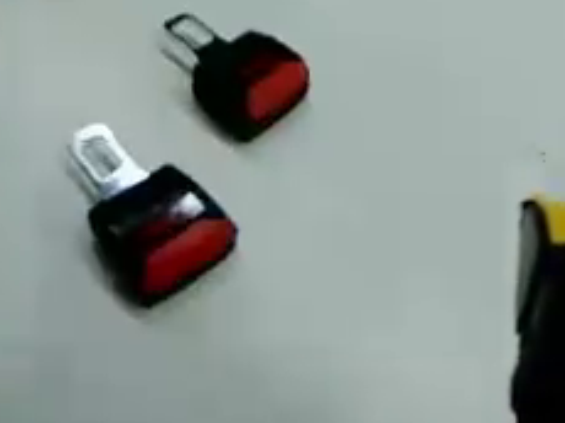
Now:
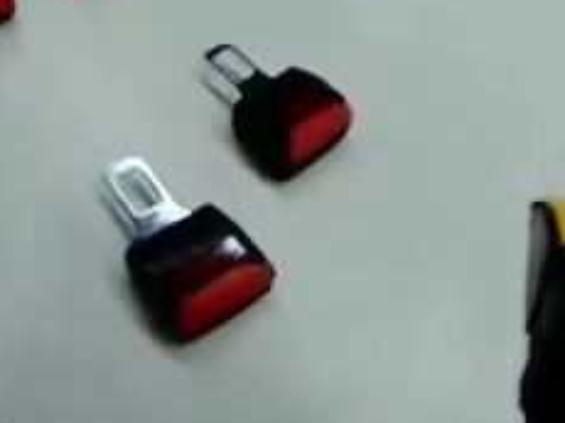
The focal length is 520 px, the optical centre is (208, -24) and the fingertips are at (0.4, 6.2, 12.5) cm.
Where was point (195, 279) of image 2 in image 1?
[157, 237]
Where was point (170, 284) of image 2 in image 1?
[133, 243]
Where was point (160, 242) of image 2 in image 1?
[122, 203]
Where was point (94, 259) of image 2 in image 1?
[60, 225]
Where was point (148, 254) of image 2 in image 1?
[110, 216]
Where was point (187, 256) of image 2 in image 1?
[149, 216]
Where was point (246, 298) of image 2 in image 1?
[211, 257]
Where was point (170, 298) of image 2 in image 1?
[134, 259]
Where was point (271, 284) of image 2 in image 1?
[234, 240]
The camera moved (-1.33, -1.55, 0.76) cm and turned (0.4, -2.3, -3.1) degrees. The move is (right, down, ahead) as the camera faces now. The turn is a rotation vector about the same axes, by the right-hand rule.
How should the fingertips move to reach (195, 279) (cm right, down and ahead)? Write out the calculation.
Match in image 1: (157, 237)
Lens distortion: too large to triangulate
Depth: about 17.9 cm
Right of the camera: about -0.5 cm
Down from the camera: about 11.8 cm
Offset = (right, down, depth) - fingertips = (-0.5, 11.8, 17.9) - (0.4, 6.2, 12.5) = (-0.9, 5.6, 5.4) cm
Between the fingers? no
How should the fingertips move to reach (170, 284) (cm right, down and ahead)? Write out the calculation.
Match in image 1: (133, 243)
Lens distortion: too large to triangulate
Depth: about 17.7 cm
Right of the camera: about -1.5 cm
Down from the camera: about 11.9 cm
Offset = (right, down, depth) - fingertips = (-1.5, 11.9, 17.7) - (0.4, 6.2, 12.5) = (-1.9, 5.7, 5.2) cm
Between the fingers? no
